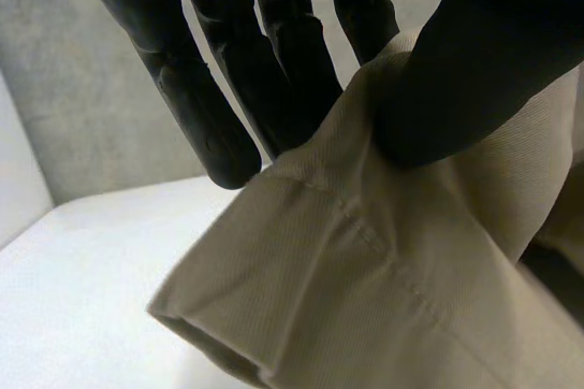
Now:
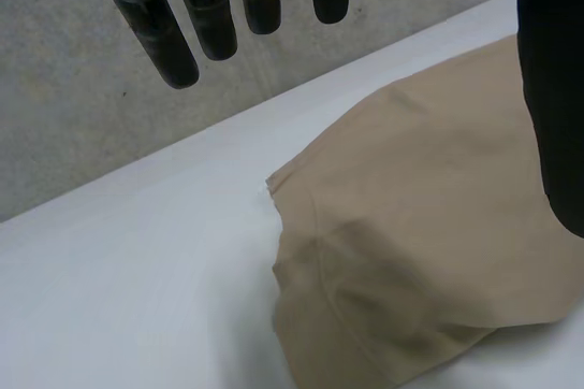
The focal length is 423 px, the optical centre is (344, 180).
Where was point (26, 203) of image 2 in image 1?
[151, 178]
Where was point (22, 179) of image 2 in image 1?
[155, 157]
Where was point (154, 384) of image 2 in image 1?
out of view
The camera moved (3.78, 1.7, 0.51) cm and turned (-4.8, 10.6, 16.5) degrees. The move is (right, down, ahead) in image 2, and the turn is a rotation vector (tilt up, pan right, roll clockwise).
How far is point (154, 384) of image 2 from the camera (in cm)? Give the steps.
Same point in image 1: out of view, so can't triangulate
Depth by eye: about 23.4 cm
